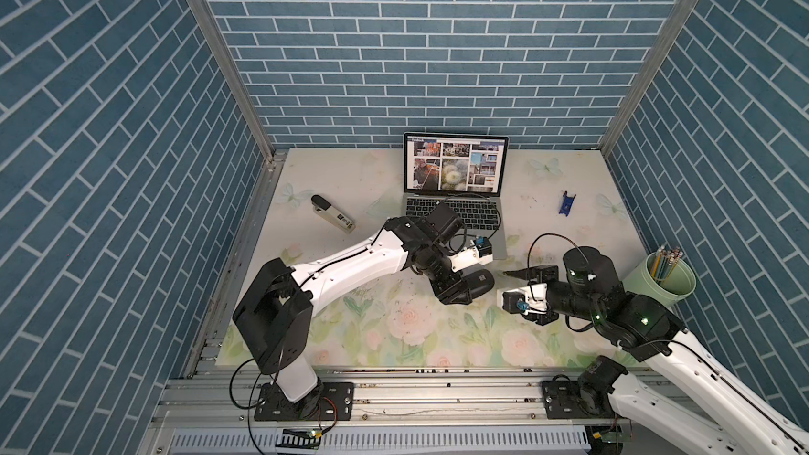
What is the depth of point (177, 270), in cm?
80.6
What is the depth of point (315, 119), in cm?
115.8
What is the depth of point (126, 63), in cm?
67.4
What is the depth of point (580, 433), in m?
0.722
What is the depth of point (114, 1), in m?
0.637
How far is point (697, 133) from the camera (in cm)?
85.1
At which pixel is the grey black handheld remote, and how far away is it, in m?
(321, 206), 1.026 m
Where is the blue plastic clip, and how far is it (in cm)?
(568, 200), 108.3 cm
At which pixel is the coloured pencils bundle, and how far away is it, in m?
(665, 259), 0.782 m
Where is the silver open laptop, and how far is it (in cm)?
(469, 168), 104.8 cm
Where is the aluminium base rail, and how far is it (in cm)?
(385, 397), 77.0 cm
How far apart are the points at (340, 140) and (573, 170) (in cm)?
81.7
